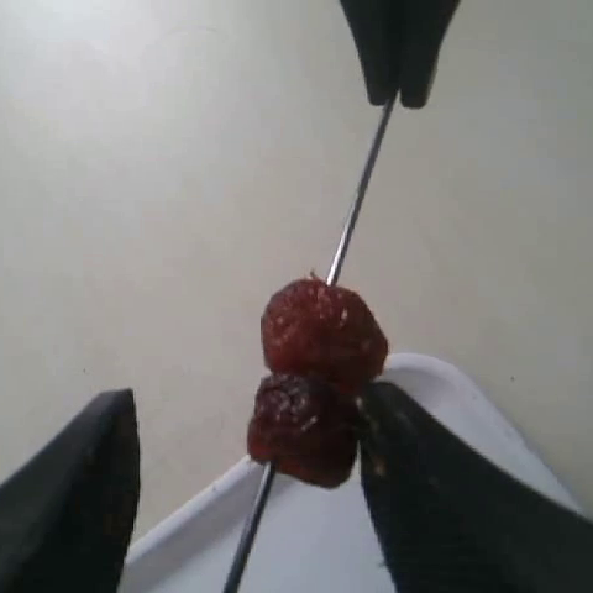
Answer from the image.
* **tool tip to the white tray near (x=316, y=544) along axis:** 3.9 inches.
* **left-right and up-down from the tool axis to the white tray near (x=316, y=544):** Right 1.2 inches, down 5.0 inches.
